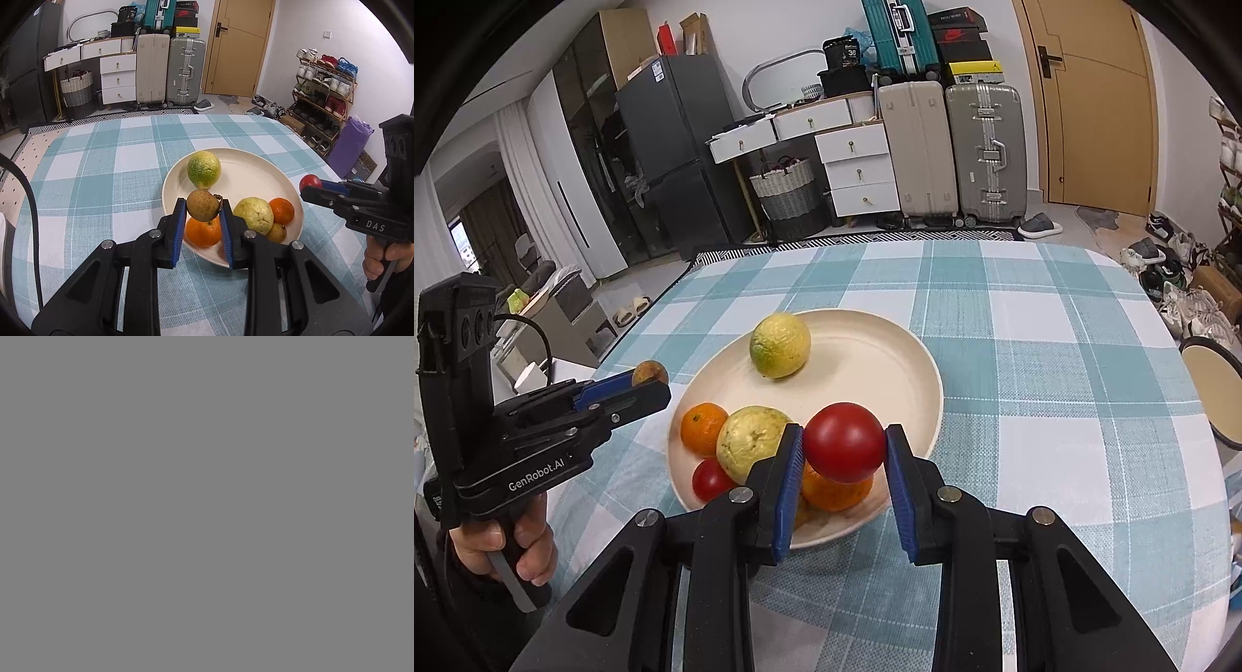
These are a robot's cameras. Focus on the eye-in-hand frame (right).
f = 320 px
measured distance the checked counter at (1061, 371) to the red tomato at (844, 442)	19.3 cm
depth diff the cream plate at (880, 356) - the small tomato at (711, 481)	7.6 cm
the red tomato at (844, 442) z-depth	10.9 cm
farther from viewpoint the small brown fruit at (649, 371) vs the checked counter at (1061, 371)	The checked counter
